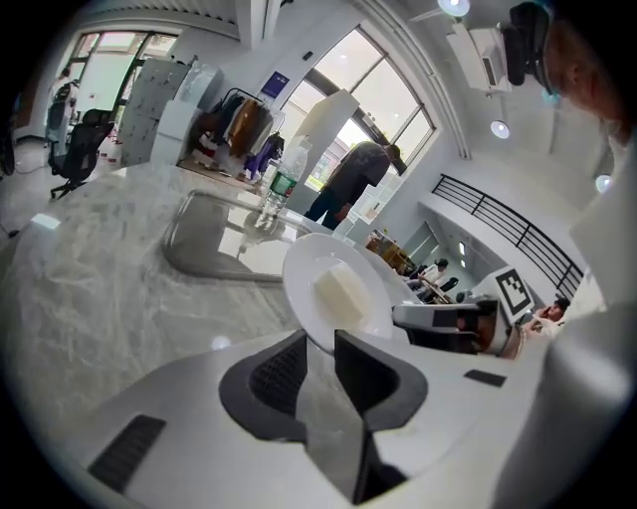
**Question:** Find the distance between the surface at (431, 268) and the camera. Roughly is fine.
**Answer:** It's roughly 270 cm from the lens.

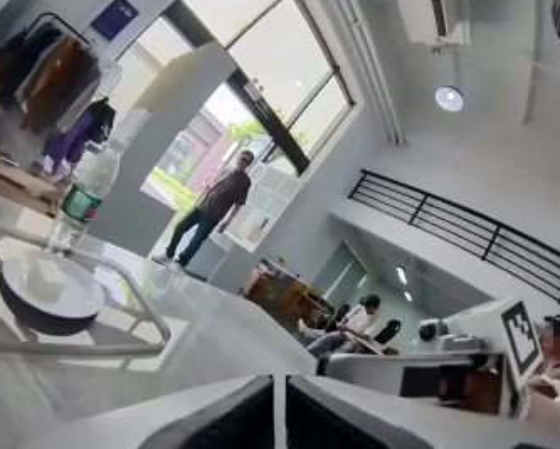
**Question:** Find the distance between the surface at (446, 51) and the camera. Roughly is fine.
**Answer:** It's roughly 389 cm from the lens.

